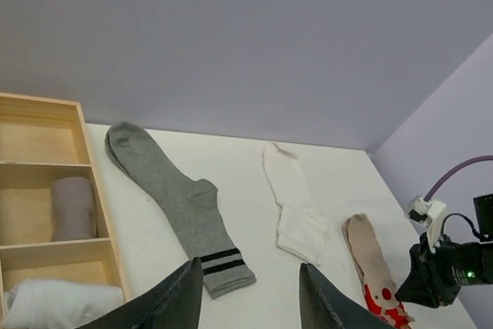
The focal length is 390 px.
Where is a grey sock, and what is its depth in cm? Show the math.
Pixel: (186, 201)
Edges: (126, 122), (245, 286)
Size in the image = √((245 − 126)² + (286 − 122)²) = 203 px
True size ≈ 30.6 cm
Distance = focal length × true size / size in the image = 390 × 30.6 / 203 = 58.8 cm
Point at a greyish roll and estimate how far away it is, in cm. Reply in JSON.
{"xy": [72, 192], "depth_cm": 44.5}
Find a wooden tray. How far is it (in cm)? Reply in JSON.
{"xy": [15, 142], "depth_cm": 49.7}
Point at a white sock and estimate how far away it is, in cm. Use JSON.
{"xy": [302, 228], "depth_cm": 68.0}
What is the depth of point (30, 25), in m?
0.433
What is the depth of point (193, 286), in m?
0.131
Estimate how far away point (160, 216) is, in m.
0.551
